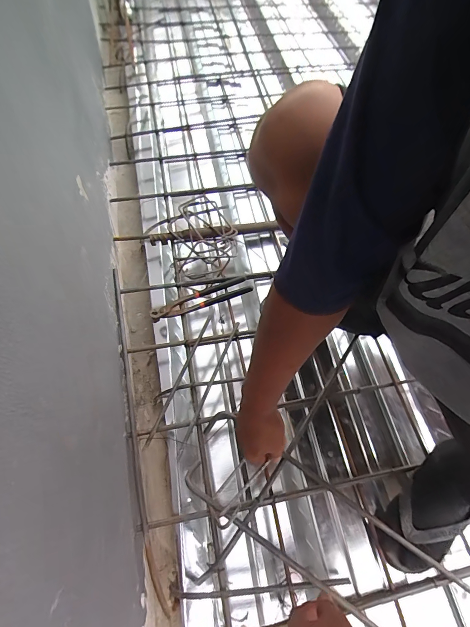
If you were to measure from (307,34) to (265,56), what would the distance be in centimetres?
26.4

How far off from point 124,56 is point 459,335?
137.6cm

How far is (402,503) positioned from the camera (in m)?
0.531

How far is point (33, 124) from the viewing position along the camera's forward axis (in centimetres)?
90.3

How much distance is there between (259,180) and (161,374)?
467 millimetres

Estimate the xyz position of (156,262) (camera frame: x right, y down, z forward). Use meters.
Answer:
(-0.209, -0.134, 0.854)

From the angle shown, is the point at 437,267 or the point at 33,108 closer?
the point at 437,267

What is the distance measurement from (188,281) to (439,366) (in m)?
0.540

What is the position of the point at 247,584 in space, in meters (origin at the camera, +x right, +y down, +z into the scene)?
(0.024, 0.496, 0.588)

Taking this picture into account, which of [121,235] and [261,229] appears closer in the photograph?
[261,229]

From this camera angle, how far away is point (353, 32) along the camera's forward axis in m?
1.338

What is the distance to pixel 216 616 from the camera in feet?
1.672

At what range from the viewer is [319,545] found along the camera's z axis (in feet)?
1.718

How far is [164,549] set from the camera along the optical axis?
21.72 inches

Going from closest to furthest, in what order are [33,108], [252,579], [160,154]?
[252,579], [33,108], [160,154]

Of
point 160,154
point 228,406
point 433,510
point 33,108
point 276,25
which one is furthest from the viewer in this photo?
point 276,25

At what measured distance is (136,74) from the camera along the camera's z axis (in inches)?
44.16

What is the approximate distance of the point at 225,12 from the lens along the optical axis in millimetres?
1261

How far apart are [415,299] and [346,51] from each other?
1.481m

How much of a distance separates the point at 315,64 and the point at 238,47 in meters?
0.294

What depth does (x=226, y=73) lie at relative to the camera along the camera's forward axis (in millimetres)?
1110

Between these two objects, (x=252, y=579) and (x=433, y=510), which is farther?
(x=252, y=579)

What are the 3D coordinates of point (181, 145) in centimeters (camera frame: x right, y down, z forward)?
(-18.2, -56.8, 108.7)
